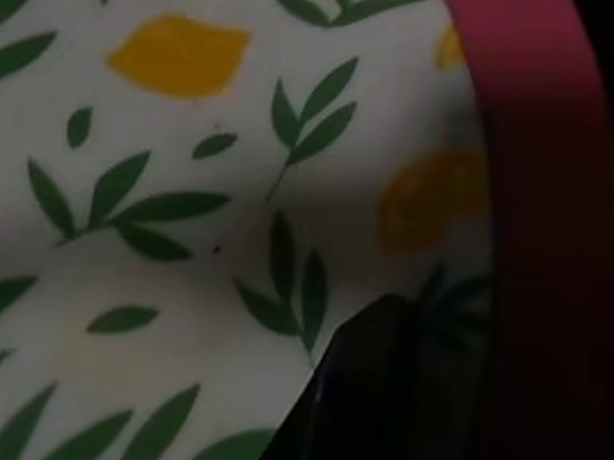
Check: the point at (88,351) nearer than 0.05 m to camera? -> nope
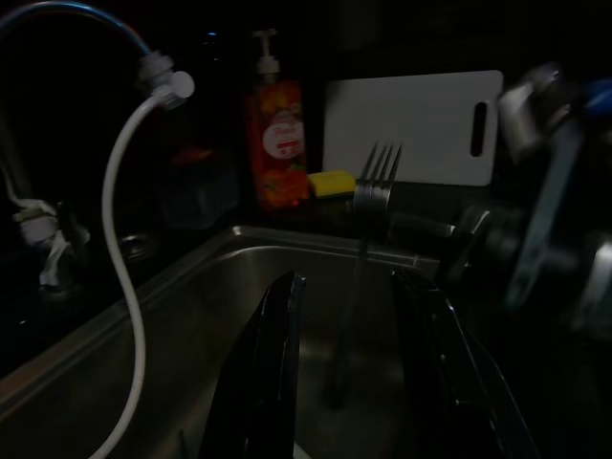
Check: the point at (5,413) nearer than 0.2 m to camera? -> nope
